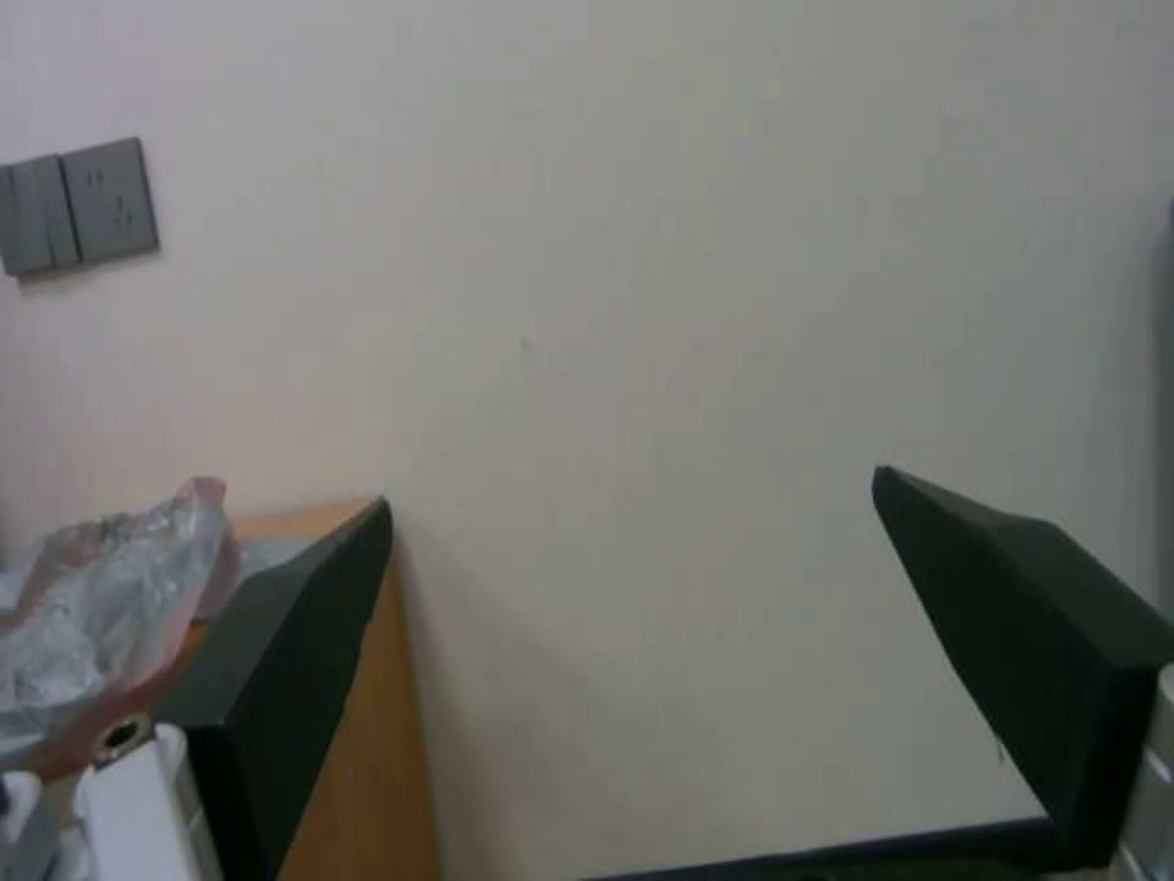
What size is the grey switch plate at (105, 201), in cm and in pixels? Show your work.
True span ~ 8.7 cm
Endpoints: (72, 208), (149, 192)
Span in pixels = sqrt((149 - 72)**2 + (208 - 192)**2) = 79 px
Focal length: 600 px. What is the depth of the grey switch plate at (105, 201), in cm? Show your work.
Distance = focal length * true span / span in pixels = 600 * 8.7 / 79 = 66.1 cm
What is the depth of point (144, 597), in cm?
37.2
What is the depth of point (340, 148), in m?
0.644
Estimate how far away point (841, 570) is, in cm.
68.2
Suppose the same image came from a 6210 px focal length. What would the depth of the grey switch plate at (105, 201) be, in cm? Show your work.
Distance = focal length * true span / span in pixels = 6210 * 8.7 / 79 = 683.9 cm
